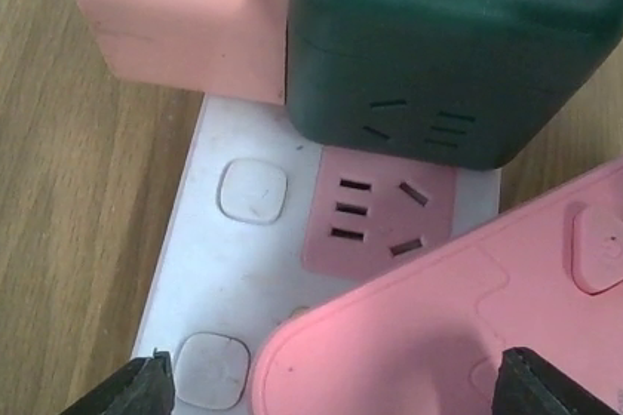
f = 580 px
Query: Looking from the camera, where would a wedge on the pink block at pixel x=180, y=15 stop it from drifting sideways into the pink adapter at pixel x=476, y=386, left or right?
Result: right
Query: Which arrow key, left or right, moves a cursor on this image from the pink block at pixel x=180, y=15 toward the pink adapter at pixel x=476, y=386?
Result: right
